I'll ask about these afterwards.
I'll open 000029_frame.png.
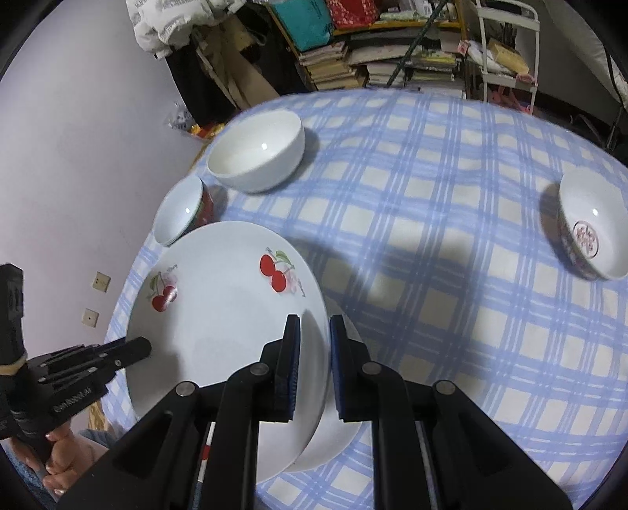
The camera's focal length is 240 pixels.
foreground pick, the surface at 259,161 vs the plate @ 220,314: The plate @ 220,314.
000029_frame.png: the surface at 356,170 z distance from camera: 259 mm.
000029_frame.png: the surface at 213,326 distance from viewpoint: 170 mm.
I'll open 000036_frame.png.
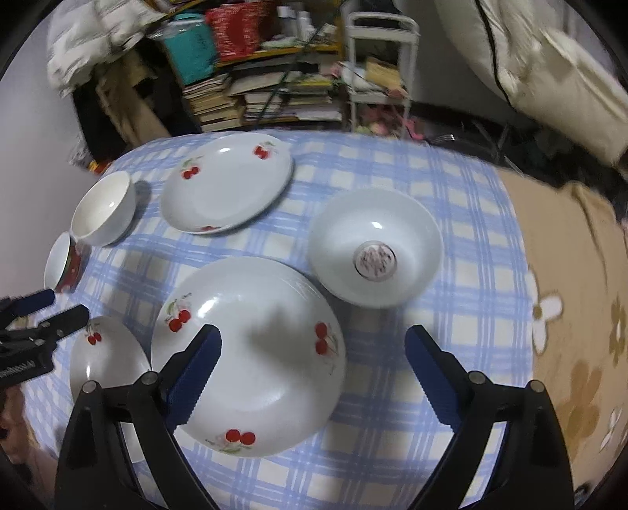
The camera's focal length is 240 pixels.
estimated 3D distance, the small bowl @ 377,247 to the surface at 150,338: 271 mm.
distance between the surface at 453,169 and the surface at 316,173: 197 mm.
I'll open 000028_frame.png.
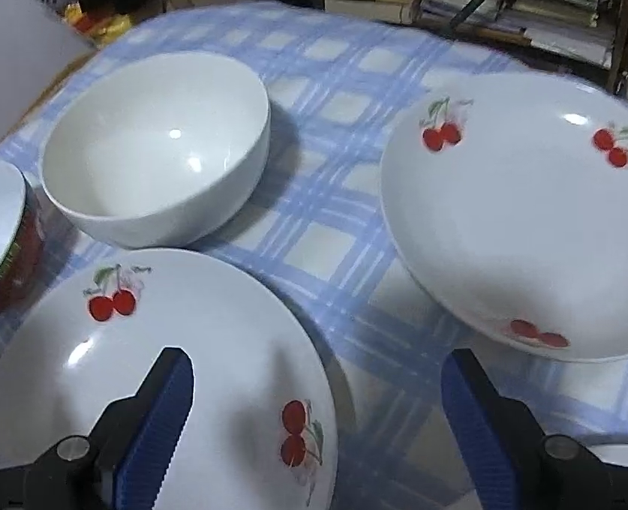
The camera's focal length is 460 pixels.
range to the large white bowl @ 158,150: 290 mm.
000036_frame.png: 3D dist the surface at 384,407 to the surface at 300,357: 88 mm.
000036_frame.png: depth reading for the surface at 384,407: 176 mm.
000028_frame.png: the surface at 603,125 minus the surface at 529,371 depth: 54 mm.
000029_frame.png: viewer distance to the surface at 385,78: 737 mm.
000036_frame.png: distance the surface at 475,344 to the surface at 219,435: 252 mm.
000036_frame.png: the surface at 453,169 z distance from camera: 284 mm.
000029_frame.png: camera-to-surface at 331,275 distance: 226 mm.
